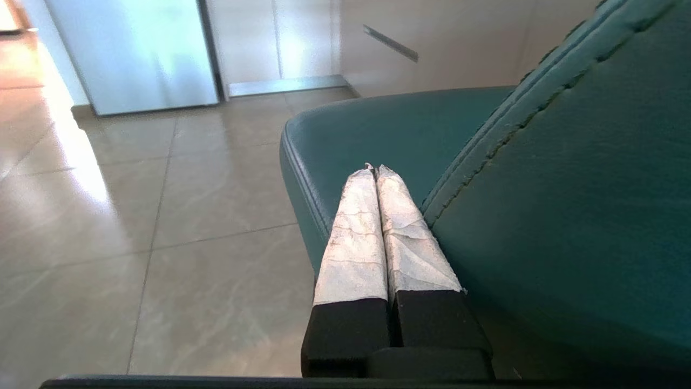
**please estimate depth for the spot at pixel 230,58
Use m. Round it. Use a full sentence.**
Measured from the camera, the spot at pixel 230,58 is 1.8 m away.

**Could you estimate how far the spot at pixel 62,315 is from the camera? Use m. Round it. Use a full sentence.**
The spot at pixel 62,315 appears at a camera distance of 0.9 m.

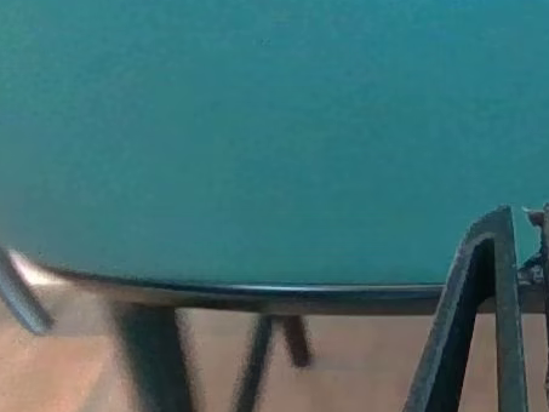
**please estimate depth for the spot at pixel 297,406
Use m. Round it. Use a full sentence.**
Measured from the camera, the spot at pixel 297,406 is 0.9 m away.

**Could you estimate how far the spot at pixel 342,141 is from the camera? Use m. Round it. Use a full sentence.**
The spot at pixel 342,141 appears at a camera distance of 0.3 m.

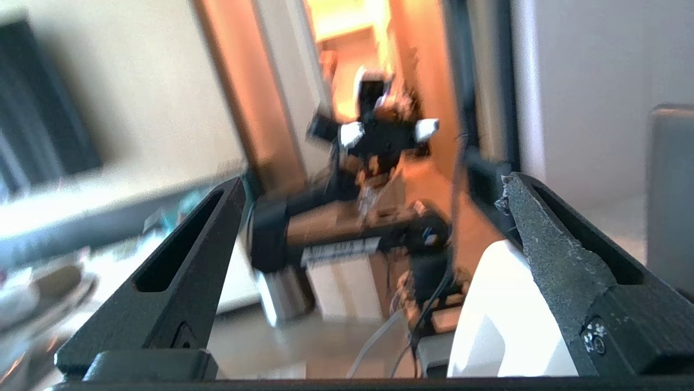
**please estimate depth for the spot at pixel 470,239
Use m. Round it. Use a full sentence.**
Measured from the camera, the spot at pixel 470,239 is 1.8 m away.

**Could you estimate how far the spot at pixel 582,207 is from the camera? Use m. Round it. Use a full sentence.**
The spot at pixel 582,207 appears at a camera distance of 1.8 m.

